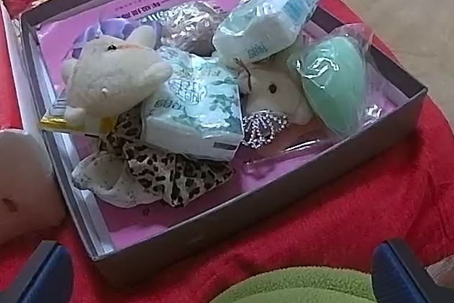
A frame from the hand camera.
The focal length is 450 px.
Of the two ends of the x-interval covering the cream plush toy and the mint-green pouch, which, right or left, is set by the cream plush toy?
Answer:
left
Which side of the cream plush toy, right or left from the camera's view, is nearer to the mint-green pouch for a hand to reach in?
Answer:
right
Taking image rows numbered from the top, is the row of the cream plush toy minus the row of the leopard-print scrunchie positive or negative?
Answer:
negative
